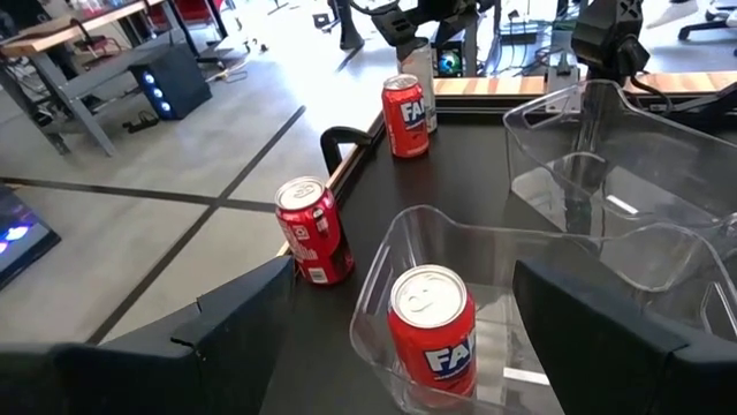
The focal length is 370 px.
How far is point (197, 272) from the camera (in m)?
1.66
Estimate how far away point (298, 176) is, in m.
2.08
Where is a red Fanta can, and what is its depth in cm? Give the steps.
Location: (428, 330)
Opposite edges: (389, 331), (475, 329)
Apparent span = sqrt((475 - 389)^2 + (331 - 329)^2) = 86 px
Physical span: about 6.0 cm
Depth = focal length * physical span / apparent span = 370 * 6.0 / 86 = 25.8 cm
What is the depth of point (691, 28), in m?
2.50
